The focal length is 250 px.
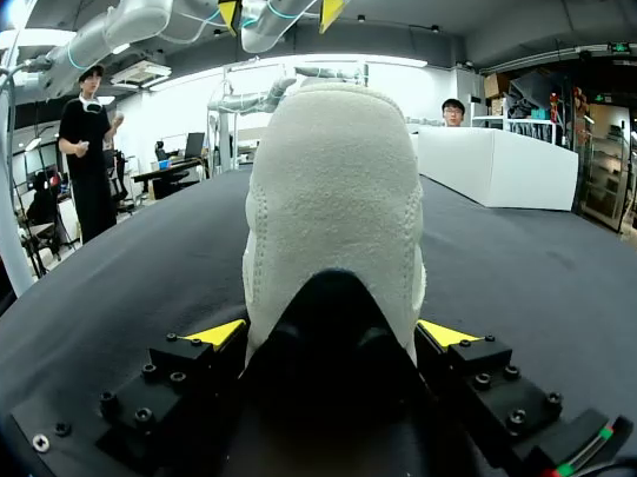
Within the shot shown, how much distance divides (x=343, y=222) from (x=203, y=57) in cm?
549.6

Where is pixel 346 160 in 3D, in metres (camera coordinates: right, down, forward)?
(0.009, -0.026, 0.080)

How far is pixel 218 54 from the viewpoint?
353.5 centimetres

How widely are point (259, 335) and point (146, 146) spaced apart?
6.40 meters

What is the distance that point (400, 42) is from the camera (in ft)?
11.25

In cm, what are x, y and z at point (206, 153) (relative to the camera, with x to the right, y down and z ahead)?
(-109.1, -81.3, 212.6)

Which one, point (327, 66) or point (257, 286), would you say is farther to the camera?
point (327, 66)

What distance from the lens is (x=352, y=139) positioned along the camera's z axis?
0.08 meters

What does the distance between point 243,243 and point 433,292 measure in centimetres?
19.4

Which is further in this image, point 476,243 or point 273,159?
point 476,243

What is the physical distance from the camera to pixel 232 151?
2.14 m

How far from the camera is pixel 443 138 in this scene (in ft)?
1.62

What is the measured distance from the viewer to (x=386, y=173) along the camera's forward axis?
0.267ft

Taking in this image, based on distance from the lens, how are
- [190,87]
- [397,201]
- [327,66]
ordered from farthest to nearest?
[190,87] → [327,66] → [397,201]

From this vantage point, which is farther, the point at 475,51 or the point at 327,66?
the point at 475,51

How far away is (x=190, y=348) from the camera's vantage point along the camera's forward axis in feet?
0.23

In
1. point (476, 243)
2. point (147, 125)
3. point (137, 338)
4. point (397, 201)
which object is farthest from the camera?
point (147, 125)

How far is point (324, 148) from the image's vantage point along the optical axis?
81mm

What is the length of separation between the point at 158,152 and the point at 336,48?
377.2 centimetres

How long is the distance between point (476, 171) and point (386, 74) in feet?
15.59

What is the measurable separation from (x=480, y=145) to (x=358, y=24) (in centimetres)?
486.3

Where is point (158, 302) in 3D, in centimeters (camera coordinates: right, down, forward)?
(-12.5, 4.9, 15.9)

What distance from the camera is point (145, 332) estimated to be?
0.13 metres
